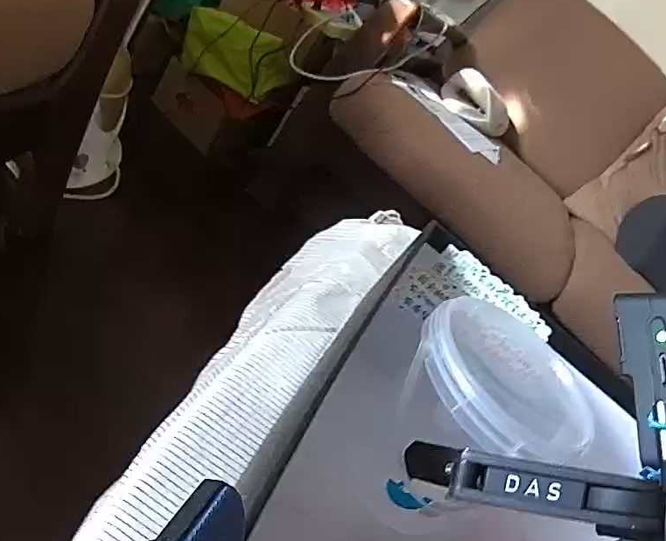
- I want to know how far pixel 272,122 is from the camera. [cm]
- 128 cm
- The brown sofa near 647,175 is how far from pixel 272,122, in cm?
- 102 cm
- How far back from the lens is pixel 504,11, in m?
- 1.45 m
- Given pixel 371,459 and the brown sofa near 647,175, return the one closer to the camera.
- pixel 371,459
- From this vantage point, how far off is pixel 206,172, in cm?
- 126 cm
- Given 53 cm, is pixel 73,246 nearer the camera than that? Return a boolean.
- false
